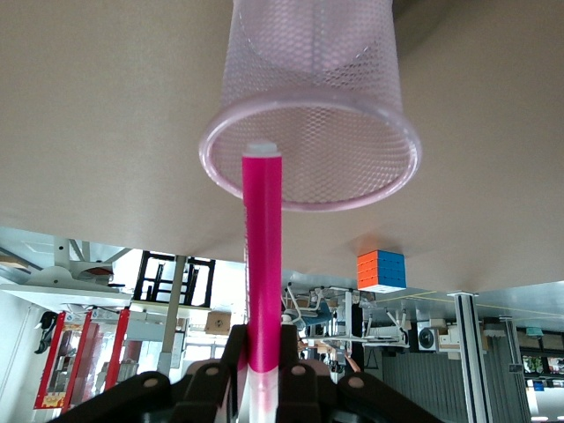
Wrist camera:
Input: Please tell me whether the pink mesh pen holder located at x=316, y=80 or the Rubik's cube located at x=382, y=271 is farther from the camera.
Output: That's the Rubik's cube.
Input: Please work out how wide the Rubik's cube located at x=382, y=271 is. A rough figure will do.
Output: Something like 3 inches.
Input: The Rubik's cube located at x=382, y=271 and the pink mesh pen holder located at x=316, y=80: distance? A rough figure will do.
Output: Around 20 inches.
